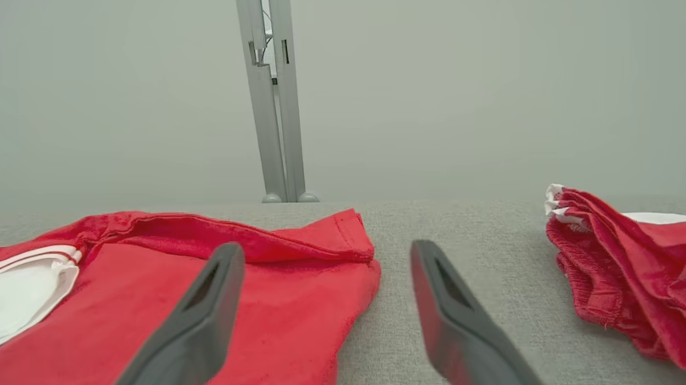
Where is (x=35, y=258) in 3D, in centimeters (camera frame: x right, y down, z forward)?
(-23.8, 5.1, 30.1)

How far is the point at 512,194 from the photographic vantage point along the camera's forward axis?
2.473 feet

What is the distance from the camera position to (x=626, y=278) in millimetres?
241

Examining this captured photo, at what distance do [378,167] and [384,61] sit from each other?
17.7 cm

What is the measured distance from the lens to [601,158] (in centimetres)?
72.1

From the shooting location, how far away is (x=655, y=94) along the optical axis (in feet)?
2.221

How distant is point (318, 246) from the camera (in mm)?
298

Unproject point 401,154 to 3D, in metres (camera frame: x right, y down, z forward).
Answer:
(0.099, -0.065, 0.730)

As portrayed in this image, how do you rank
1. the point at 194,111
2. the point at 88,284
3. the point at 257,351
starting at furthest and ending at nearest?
the point at 194,111, the point at 88,284, the point at 257,351

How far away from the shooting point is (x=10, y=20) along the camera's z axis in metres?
0.651

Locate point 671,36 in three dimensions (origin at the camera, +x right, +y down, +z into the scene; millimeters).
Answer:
(476, -226, 642)

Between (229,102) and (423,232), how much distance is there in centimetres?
45.9

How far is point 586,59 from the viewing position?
658mm

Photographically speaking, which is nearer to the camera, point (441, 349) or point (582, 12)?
point (441, 349)

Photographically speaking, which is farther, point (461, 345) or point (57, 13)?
point (57, 13)

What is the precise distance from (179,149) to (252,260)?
0.505 metres

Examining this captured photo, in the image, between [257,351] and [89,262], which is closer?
[257,351]

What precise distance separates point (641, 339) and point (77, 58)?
2.674 feet

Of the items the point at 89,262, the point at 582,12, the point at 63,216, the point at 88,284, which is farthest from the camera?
the point at 582,12

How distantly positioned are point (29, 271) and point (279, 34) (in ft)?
1.612

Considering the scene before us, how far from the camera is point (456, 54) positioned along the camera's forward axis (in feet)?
2.169

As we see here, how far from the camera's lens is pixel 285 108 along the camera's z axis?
2.313 feet

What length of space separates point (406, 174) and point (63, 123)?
62.6 centimetres
